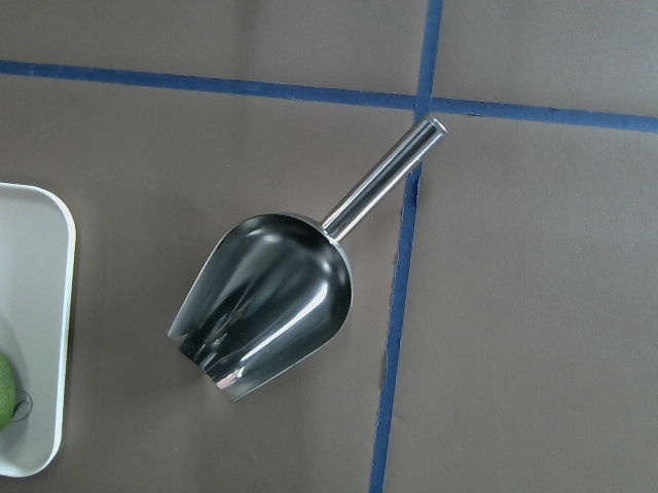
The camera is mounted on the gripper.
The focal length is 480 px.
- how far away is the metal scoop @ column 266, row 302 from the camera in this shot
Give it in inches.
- Roughly 12.6 in.
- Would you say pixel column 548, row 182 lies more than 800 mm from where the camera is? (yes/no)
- No.
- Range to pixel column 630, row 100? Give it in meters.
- Roughly 0.322 m.
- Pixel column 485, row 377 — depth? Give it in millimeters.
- Roughly 344 mm.
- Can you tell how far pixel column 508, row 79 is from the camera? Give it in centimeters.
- Roughly 32.7 cm.
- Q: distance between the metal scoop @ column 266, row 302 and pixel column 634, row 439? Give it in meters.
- Roughly 0.281 m.
